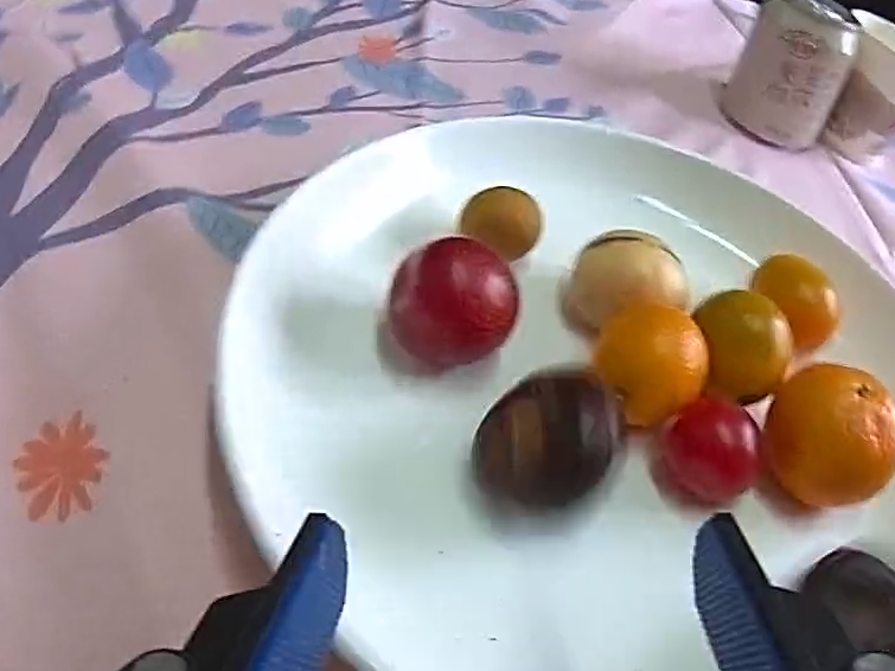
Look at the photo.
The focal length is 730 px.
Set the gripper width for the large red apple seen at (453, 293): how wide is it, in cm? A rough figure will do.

About 4 cm.

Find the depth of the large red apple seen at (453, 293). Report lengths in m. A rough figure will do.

Its depth is about 0.20 m.

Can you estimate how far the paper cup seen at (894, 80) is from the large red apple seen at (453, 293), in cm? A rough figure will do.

34 cm

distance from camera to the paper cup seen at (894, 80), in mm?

380 mm, roughly.

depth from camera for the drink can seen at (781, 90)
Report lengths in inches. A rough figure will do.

Approximately 15 in.

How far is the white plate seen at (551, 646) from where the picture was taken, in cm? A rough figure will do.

Close to 17 cm.

